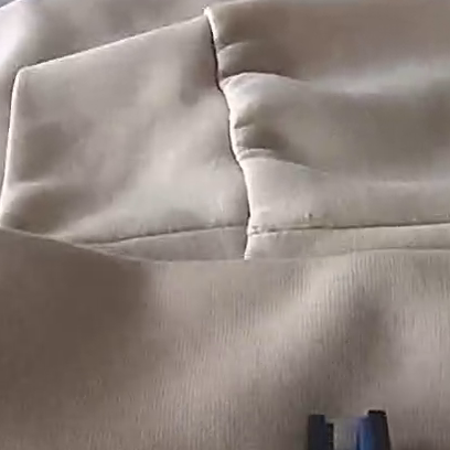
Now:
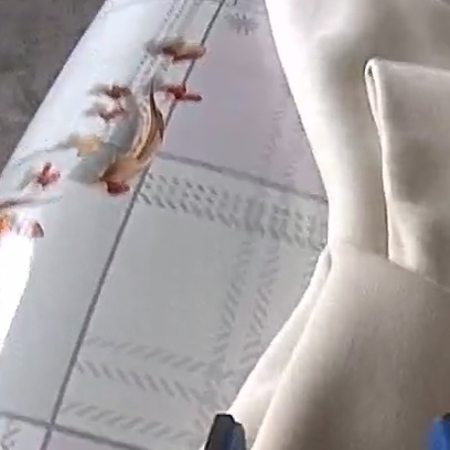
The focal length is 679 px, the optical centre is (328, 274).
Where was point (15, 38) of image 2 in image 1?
out of view
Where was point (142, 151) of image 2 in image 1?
out of view
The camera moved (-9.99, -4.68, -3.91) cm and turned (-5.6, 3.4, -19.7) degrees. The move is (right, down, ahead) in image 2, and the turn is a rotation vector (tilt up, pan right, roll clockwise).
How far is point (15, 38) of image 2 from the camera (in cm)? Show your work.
Same point in image 1: out of view, so can't triangulate
Estimated depth ≈ 92.4 cm
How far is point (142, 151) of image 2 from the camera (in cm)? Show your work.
Same point in image 1: out of view, so can't triangulate
Estimated depth ≈ 21.5 cm
